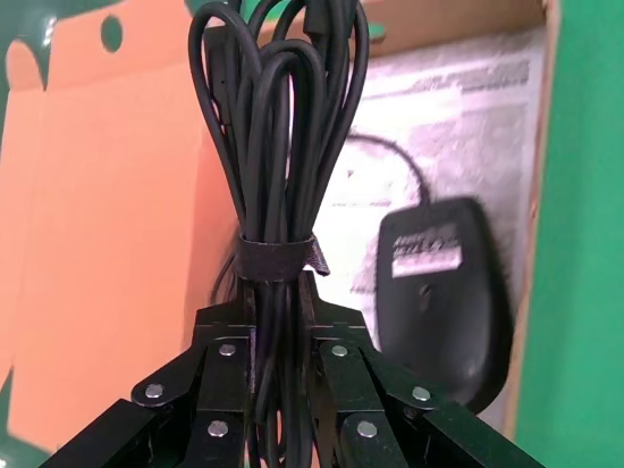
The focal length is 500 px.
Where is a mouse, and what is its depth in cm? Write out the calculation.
Location: (443, 306)
Edges: (376, 316), (508, 299)
Apparent size = sqrt((508 - 376)^2 + (316 - 299)^2) = 133 px
Actual size ≈ 6.2 cm
Distance from the camera = focal length * actual size / apparent size = 500 * 6.2 / 133 = 23.3 cm
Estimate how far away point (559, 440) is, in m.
0.213
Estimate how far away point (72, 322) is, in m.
0.398
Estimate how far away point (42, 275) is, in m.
0.425
